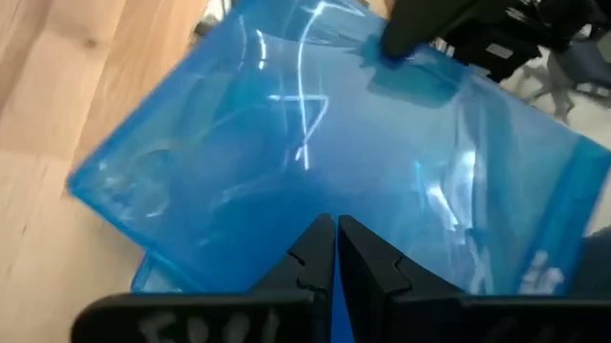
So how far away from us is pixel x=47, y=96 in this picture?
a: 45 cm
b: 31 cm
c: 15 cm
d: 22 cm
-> c: 15 cm
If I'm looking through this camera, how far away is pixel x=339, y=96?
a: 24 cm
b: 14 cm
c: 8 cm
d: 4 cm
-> b: 14 cm
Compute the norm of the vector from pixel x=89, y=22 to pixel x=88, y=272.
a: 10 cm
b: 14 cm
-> b: 14 cm
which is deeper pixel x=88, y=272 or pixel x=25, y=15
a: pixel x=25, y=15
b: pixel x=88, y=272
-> a: pixel x=25, y=15
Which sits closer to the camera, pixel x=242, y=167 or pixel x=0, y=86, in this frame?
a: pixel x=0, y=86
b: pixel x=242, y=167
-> b: pixel x=242, y=167
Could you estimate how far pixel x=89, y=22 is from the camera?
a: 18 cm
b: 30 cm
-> a: 18 cm
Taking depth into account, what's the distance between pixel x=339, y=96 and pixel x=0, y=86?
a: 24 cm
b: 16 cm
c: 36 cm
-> b: 16 cm
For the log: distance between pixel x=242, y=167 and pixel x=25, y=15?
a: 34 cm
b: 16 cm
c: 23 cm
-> b: 16 cm
